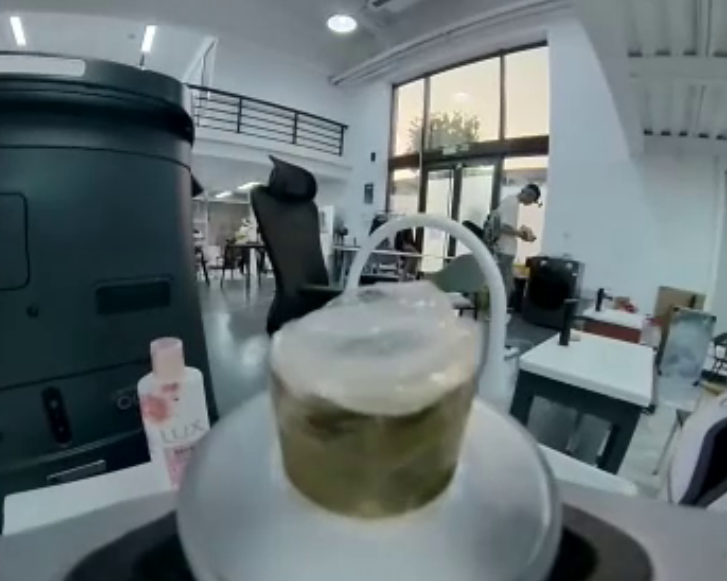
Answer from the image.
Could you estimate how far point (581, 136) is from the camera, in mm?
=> 3792 mm
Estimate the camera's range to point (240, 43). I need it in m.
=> 4.757 m
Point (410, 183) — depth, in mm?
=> 6424 mm
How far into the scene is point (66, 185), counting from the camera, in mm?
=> 329 mm
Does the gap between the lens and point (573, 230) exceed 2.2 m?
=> Yep
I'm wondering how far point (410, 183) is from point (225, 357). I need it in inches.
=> 205.3 in
